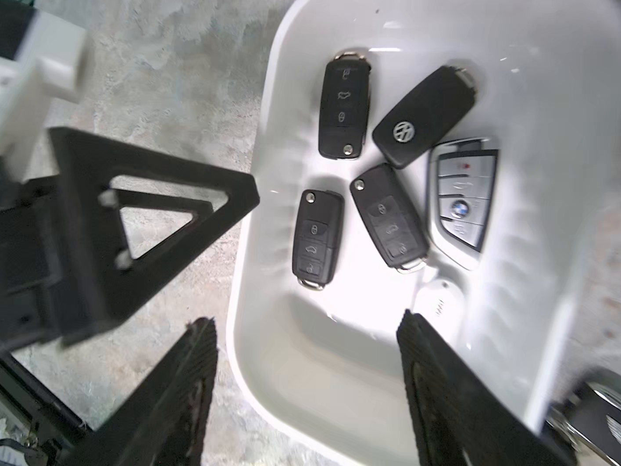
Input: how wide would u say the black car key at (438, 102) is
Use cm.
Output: 3.3
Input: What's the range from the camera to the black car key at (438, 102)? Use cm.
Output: 18.5
